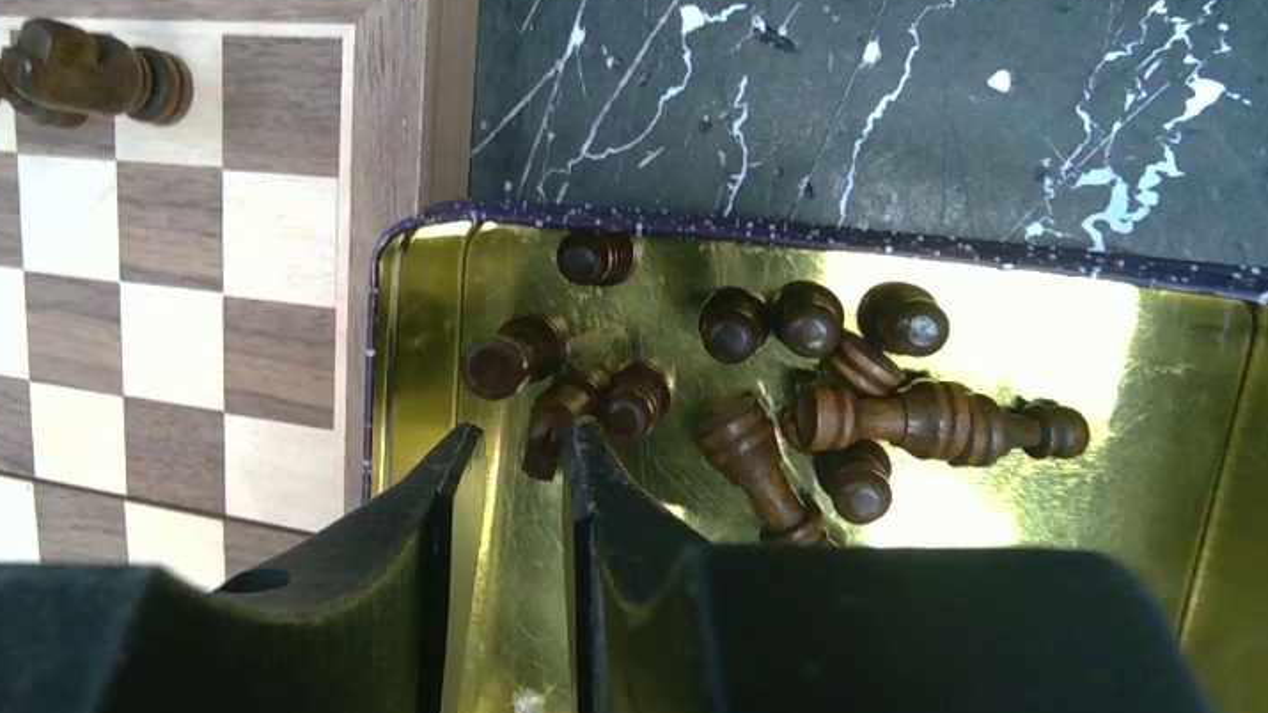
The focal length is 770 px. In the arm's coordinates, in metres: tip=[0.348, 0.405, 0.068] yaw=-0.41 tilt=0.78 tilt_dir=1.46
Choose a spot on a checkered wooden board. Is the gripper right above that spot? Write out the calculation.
Checkered wooden board: at (73, 329)
Going straight down, the gripper lands at: (537, 425)
Gap right in the picture ≈ -0.128 m
Gap up in the picture ≈ 0.016 m
Picture right, in the arm's axes = (cos(yaw), sin(yaw)) = (cos(-0.41), sin(-0.41)) = (0.917, -0.399)
Picture up, in the arm's axes = (-sin(yaw), cos(yaw)) = (0.399, 0.917)
Move = gap right × picture right + gap up × picture up = -0.128 × (0.917, -0.399) + 0.016 × (0.399, 0.917) = (-0.111, 0.066) m
Goal = tip + move = (0.348, 0.405) + (-0.111, 0.066) = (0.237, 0.471) m
Distance to move = √((-0.111)² + 0.066²) = 0.129 m
Lined up (within 0.02 m)? 0.129 ≥ 0.02, so no
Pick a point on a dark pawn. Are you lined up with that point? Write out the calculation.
Dark pawn: at (596, 254)
Going straight down, the gripper lands at: (537, 425)
Gap right in the picture ≈ 0.012 m
Gap up in the picture ≈ 0.036 m
Picture right, in the arm's axes = (cos(yaw), sin(yaw)) = (cos(-0.41), sin(-0.41)) = (0.917, -0.399)
Picture up, in the arm's axes = (-sin(yaw), cos(yaw)) = (0.399, 0.917)
Move = gap right × picture right + gap up × picture up = 0.012 × (0.917, -0.399) + 0.036 × (0.399, 0.917) = (0.025, 0.028) m
Goal = tip + move = (0.348, 0.405) + (0.025, 0.028) = (0.373, 0.433) m
Distance to move = √(0.025² + 0.028²) = 0.038 m
Lined up (within 0.02 m)? 0.038 ≥ 0.02, so no
